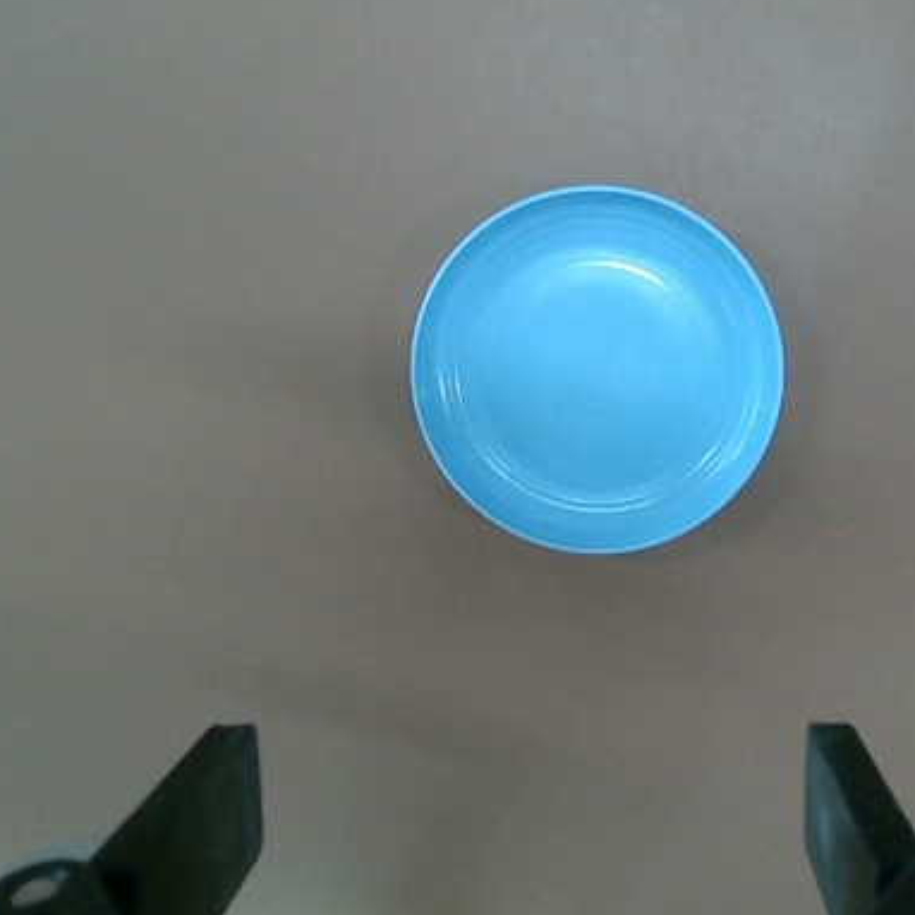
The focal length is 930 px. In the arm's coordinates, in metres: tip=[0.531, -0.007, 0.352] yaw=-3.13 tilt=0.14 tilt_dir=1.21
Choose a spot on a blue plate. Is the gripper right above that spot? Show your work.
Blue plate: pixel (600, 348)
Spot straight below the gripper: (608, 367)
Offset right in the picture ≈ -0.004 m
Offset up in the picture ≈ 0.010 m
Picture right, in the arm's axes = (cos(yaw), sin(yaw)) = (cos(-3.13), sin(-3.13)) = (-1.000, -0.012)
Picture up, in the arm's axes = (-sin(yaw), cos(yaw)) = (0.012, -1.000)
Move = offset right × picture right + offset up × picture up = -0.004 × (-1.000, -0.012) + 0.010 × (0.012, -1.000) = (0.004, -0.010) m
Target = tip + move = (0.531, -0.007) + (0.004, -0.010) = (0.535, -0.017) m
Distance to move = √(0.004² + (-0.010)²) = 0.011 m
Lined up (within 0.02 m)? 0.011 < 0.02, so yes
